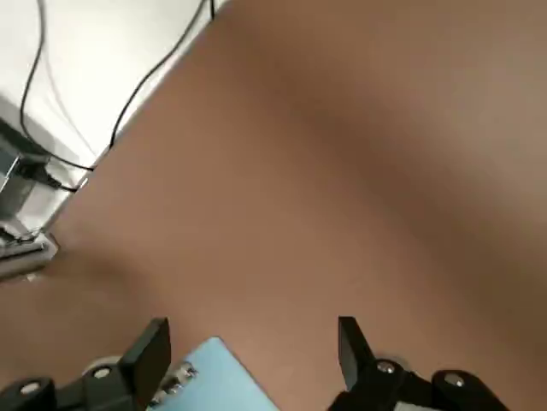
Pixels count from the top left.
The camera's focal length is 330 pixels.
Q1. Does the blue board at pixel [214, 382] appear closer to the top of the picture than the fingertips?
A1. No.

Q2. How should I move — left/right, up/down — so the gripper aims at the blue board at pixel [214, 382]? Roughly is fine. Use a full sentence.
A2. For a straight-on approach to the blue board at pixel [214, 382], shift the end effector 3 inches left and 10 inches down.

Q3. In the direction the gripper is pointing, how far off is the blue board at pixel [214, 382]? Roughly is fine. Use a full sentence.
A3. Ignoring sideways offset, the blue board at pixel [214, 382] is ahead of the fingertips along the gripper's pointing direction by 12 inches.

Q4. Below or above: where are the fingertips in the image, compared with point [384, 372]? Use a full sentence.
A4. The fingertips appear above point [384, 372] in the image.

